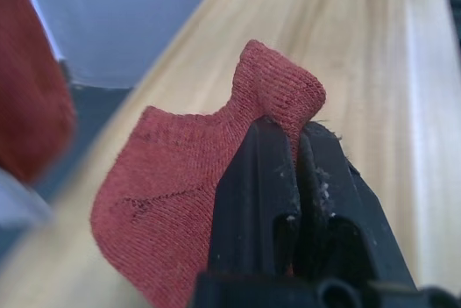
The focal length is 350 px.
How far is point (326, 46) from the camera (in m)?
0.353
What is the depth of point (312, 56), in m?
0.339
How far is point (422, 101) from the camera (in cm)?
30.0
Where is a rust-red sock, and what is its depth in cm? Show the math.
Position in the image: (154, 200)
Edges: (120, 272), (275, 52)
Size in pixels = sqrt((275 - 120)^2 + (272 - 52)^2) = 269 px
True size: about 7.6 cm
Distance from the camera = focal length * true size / size in pixels = 350 * 7.6 / 269 = 9.9 cm
